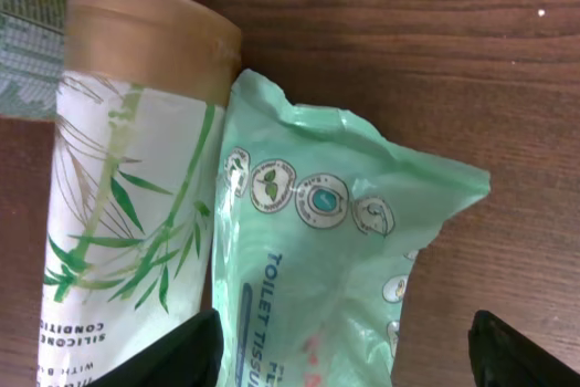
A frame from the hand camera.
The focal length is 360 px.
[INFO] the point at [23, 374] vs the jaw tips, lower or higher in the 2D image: lower
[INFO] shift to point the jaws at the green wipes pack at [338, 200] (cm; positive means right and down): (0, -3)
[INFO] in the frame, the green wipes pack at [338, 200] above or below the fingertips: above
